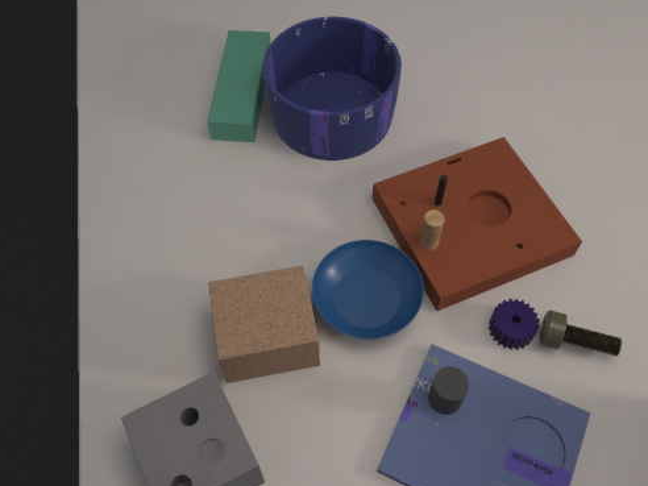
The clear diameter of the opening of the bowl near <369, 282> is 9 centimetres.
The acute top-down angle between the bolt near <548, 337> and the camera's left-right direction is 17°.
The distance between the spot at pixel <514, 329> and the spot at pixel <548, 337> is 3 centimetres.
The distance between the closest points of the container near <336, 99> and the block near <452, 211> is 5 centimetres.
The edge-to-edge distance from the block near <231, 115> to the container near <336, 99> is 1 centimetre.
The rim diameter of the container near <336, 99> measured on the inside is 12 centimetres.
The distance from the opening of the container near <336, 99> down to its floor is 7 centimetres.
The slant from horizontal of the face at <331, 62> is 85°.
